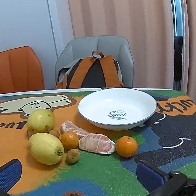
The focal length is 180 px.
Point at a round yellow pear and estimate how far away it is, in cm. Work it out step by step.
Location: (40, 121)
Endpoints: (25, 124), (54, 118)
Apparent size = √((54 - 25)² + (124 - 118)²) = 30 px
Physical size ≈ 7.3 cm
Depth = focal length × physical size / apparent size = 180 × 7.3 / 30 = 43.8 cm
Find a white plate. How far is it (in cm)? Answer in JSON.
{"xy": [145, 101], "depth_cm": 47.4}
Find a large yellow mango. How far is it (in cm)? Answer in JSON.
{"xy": [46, 148], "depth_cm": 32.4}
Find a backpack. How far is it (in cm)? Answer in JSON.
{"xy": [92, 73], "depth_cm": 89.7}
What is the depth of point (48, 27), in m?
1.149
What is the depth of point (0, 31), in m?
1.201
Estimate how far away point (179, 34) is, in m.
1.425
